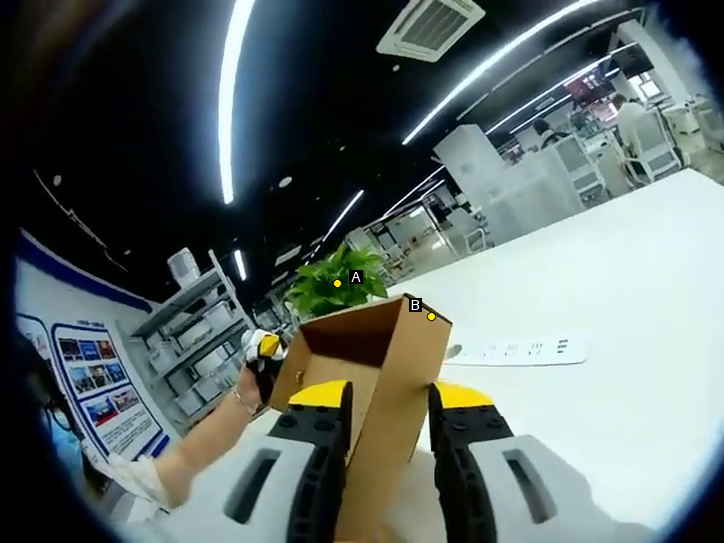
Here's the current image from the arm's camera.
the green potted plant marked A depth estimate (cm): 74
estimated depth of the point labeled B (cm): 13
